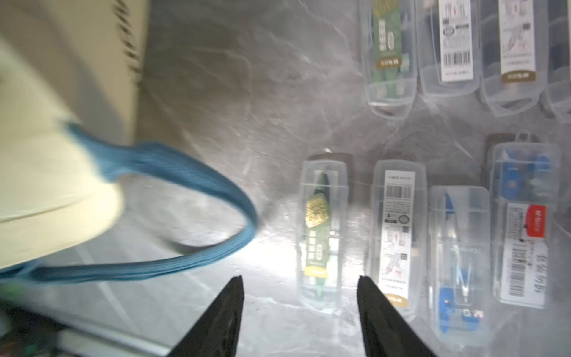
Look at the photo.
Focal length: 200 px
From the tips of the fingers, how far is it to the green-labelled case near 321,235? Round it. Tell me briefly.
=> Approximately 11 cm.
